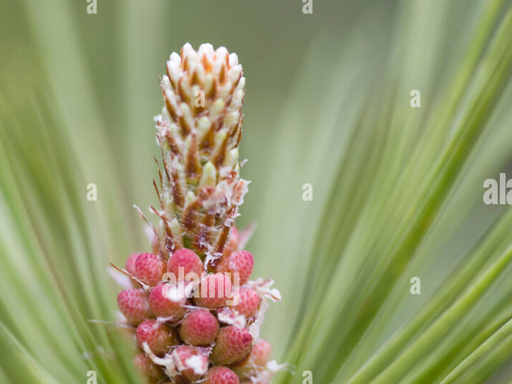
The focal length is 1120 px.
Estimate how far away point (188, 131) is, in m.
0.143
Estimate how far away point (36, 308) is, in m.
0.157
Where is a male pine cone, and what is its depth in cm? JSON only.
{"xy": [199, 271], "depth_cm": 14.5}
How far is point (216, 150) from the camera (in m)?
0.144
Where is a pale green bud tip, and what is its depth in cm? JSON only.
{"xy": [201, 148], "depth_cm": 14.4}
